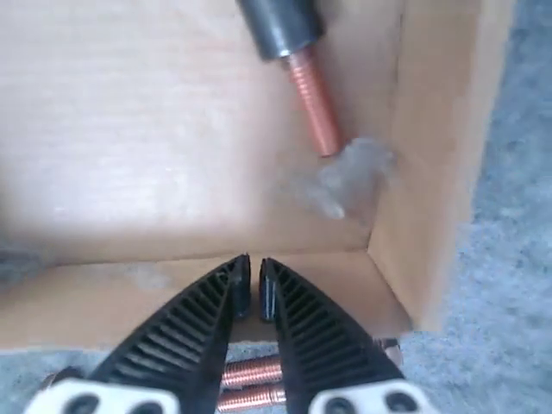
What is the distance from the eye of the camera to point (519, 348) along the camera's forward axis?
0.532ft

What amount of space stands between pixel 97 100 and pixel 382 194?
9.7 cm

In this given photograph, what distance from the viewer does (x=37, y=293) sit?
13.5 centimetres

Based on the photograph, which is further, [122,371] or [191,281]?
[191,281]

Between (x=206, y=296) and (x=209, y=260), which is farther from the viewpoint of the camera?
(x=209, y=260)

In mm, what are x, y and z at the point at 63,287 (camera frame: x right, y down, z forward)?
(-77, 28, 137)

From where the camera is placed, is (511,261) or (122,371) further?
(511,261)

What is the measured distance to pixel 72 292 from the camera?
135 millimetres

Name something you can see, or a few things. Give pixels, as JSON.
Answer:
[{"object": "open brown cardboard box", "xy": [440, 130]}]

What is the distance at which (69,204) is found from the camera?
0.455 ft

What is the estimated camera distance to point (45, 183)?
0.442 feet

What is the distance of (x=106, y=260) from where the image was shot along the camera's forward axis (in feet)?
0.487

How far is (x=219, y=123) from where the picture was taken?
0.406 feet

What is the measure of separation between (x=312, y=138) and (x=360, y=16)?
3.7cm

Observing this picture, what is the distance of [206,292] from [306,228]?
1.84 inches

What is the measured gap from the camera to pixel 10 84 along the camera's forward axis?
11.9 centimetres

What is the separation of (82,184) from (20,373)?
4.05 inches

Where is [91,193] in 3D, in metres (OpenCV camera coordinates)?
(-0.067, -0.005, 0.137)
